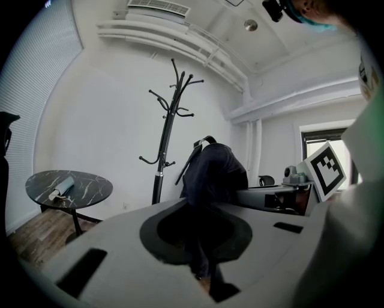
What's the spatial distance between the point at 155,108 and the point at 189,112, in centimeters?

49.8 cm

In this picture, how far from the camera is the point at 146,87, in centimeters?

101.7 cm

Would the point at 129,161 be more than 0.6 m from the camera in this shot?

Yes

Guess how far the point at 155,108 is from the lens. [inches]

42.5 in

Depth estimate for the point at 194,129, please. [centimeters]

132.8 cm

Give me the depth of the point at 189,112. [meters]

1.297 m

